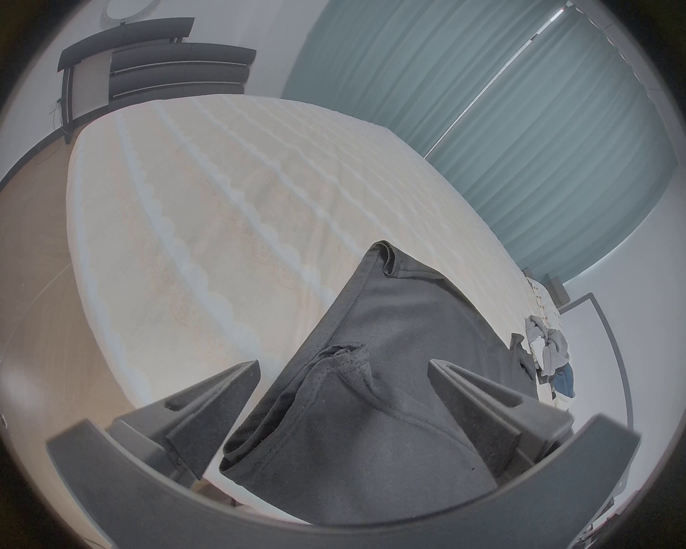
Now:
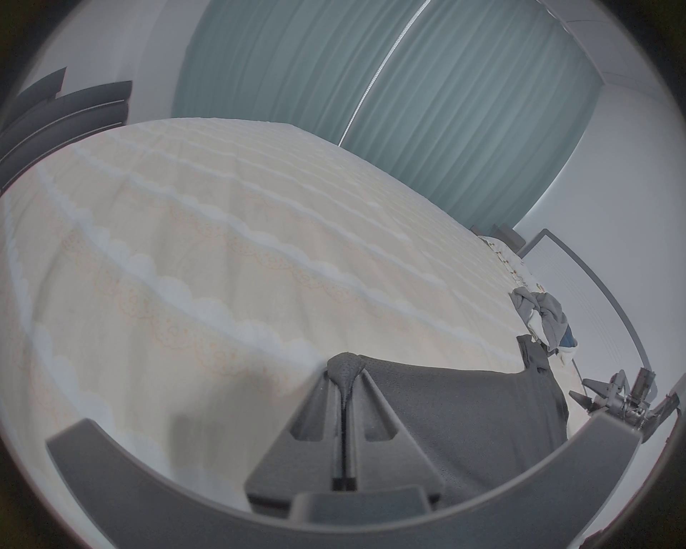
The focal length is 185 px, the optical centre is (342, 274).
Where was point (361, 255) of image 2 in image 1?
[417, 220]
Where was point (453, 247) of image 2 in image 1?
[487, 259]
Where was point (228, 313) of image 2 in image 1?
[364, 207]
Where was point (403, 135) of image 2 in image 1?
[482, 164]
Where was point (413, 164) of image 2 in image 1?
[485, 192]
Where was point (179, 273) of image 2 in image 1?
[347, 188]
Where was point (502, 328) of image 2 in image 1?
[501, 318]
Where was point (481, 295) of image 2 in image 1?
[492, 290]
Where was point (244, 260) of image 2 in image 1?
[369, 196]
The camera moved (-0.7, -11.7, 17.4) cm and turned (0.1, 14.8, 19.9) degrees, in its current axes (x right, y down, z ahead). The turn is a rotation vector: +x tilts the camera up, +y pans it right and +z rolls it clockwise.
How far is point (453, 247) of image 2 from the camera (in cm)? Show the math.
Match in image 1: (487, 259)
Lens distortion: too large to triangulate
Depth ≈ 45.6 cm
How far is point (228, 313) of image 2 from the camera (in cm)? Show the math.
Match in image 1: (364, 207)
Lens distortion: too large to triangulate
Depth ≈ 9.3 cm
